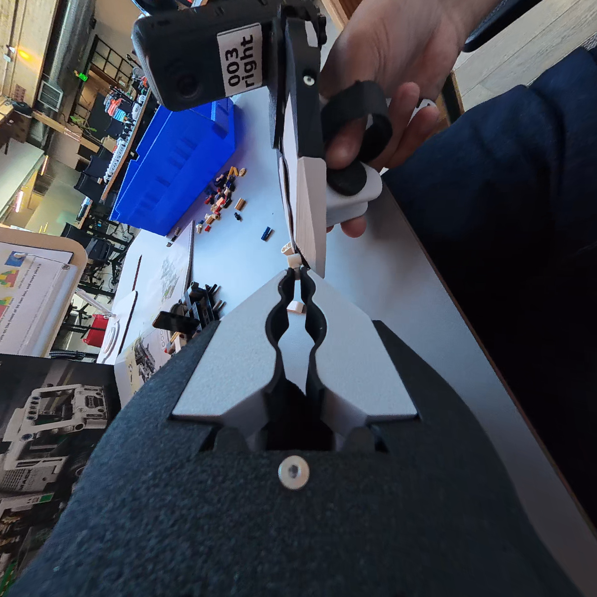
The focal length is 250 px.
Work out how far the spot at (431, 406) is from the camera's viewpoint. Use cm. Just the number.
6.6
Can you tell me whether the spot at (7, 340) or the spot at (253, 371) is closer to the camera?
spot at (253, 371)
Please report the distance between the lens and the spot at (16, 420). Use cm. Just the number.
32.6
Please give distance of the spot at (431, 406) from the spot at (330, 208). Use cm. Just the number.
11.7
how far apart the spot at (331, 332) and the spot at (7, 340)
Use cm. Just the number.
60.3
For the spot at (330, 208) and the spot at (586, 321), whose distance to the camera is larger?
spot at (586, 321)
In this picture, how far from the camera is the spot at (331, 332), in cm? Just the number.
9.1
